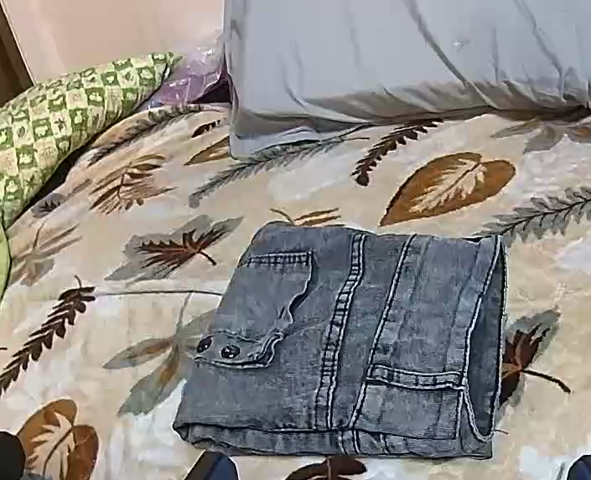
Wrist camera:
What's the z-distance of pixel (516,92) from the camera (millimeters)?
634 millimeters
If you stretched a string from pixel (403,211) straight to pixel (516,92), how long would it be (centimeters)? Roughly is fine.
25 centimeters
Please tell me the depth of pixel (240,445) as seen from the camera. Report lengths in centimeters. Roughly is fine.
35 centimeters
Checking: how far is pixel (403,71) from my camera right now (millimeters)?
677 millimeters
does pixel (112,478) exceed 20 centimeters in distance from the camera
Yes
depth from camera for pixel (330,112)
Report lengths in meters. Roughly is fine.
0.73 meters
